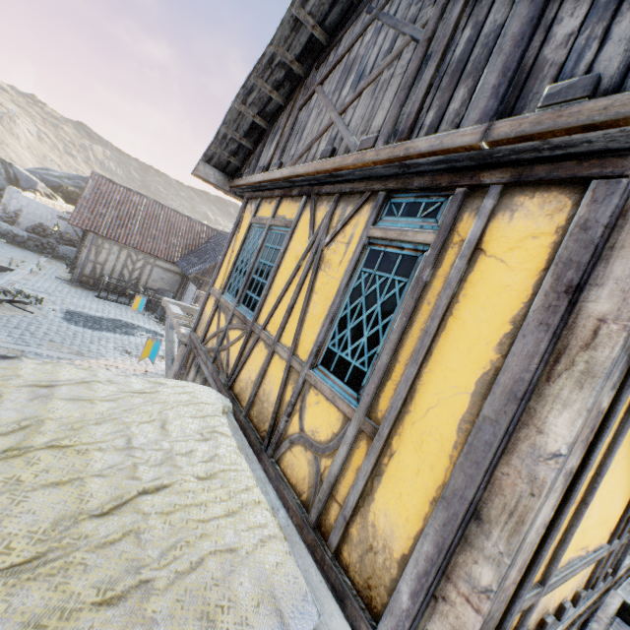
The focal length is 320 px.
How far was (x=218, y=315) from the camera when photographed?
5262mm

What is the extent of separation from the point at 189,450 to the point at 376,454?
152 cm

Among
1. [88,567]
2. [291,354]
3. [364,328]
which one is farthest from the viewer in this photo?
[291,354]

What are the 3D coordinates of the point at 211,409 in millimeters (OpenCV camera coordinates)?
(-1108, 1013, 3359)

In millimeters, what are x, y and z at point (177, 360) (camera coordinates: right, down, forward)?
(-2796, 932, 6414)

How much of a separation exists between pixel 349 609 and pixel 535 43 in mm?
3535

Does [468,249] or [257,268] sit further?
[257,268]

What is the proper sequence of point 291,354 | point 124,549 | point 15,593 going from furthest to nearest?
point 291,354, point 124,549, point 15,593

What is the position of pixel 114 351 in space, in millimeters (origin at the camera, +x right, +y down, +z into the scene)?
(-7045, 1298, 11078)

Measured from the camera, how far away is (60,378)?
279 cm

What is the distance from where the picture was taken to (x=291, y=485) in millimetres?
2703

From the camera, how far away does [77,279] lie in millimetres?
17000

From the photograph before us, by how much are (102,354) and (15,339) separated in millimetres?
2215

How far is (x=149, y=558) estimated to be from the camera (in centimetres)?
162

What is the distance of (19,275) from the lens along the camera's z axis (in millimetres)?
14438

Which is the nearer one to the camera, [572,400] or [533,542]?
[572,400]

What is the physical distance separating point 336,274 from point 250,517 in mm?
2119

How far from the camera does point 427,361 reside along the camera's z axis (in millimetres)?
2051

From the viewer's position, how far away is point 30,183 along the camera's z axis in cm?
2725

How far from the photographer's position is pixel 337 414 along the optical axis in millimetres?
2535

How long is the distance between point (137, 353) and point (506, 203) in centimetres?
1266

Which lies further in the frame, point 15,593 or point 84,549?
point 84,549

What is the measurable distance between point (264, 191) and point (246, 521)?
4620 mm
